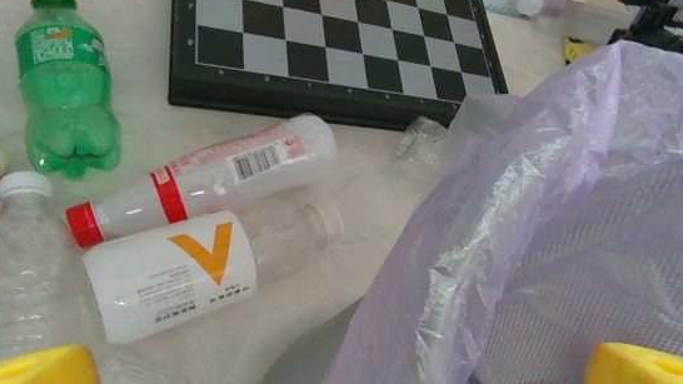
Input: What would the camera-frame (x right, y down, z forward) coordinates of the white label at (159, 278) be, in metres, if you shifted the origin to the gripper's fingertips?
Output: (-0.110, 0.022, 0.209)
Input: Write the position of the green bottle relative to the camera as x, y, z, in metres, using the axes x right, y down, z forward.
Output: (-0.180, -0.035, 0.333)
